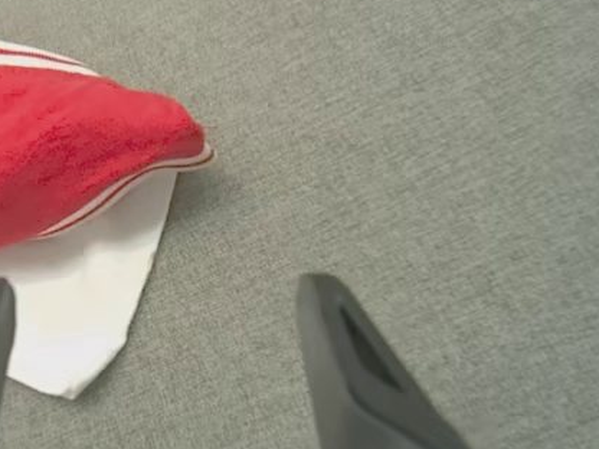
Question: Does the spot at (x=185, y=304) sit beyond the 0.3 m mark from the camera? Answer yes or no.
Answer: no

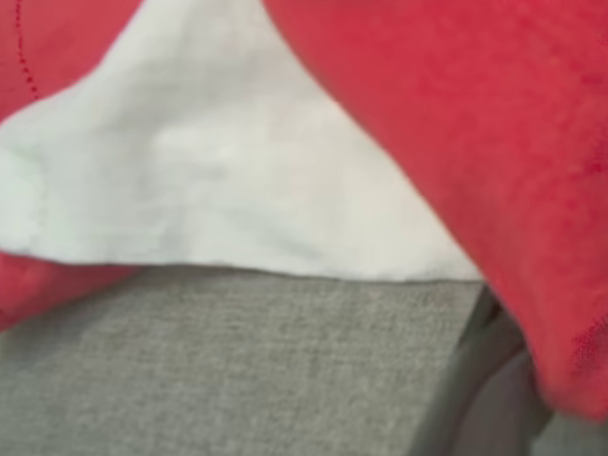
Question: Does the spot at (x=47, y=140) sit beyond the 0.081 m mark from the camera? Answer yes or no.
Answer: yes

